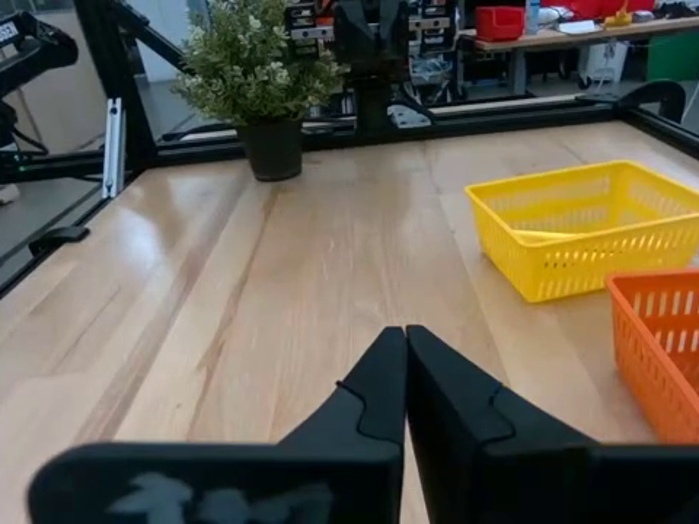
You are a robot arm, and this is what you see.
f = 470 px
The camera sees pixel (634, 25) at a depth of 209.9 centimeters.
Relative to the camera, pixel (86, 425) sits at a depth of 28.4 centimeters.
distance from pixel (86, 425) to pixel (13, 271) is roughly 27.7 centimeters
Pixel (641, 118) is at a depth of 64.5 centimeters.
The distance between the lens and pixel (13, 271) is 47.4 centimeters.
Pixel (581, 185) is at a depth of 40.0 centimeters.
